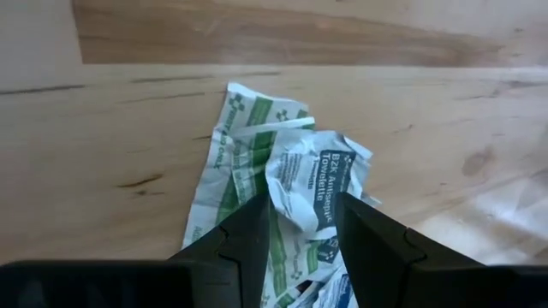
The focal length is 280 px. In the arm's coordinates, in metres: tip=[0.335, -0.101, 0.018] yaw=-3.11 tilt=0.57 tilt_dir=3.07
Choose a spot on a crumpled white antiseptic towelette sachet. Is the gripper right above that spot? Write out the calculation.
Crumpled white antiseptic towelette sachet: at (316, 181)
Where the gripper would land: (293, 199)
Gap right in the picture ≈ 0.012 m
Gap up in the picture ≈ 0.005 m
Picture right, in the arm's axes = (cos(yaw), sin(yaw)) = (cos(-3.11), sin(-3.11)) = (-1.000, -0.032)
Picture up, in the arm's axes = (-sin(yaw), cos(yaw)) = (0.032, -1.000)
Move = gap right × picture right + gap up × picture up = 0.012 × (-1.000, -0.032) + 0.005 × (0.032, -1.000) = (-0.012, -0.005) m
New position = tip + move = (0.335, -0.101) + (-0.012, -0.005) = (0.323, -0.106) m
Length of the move = √((-0.012)² + (-0.005)²) = 0.013 m
Lined up (within 0.02 m)? 0.013 < 0.02, so yes
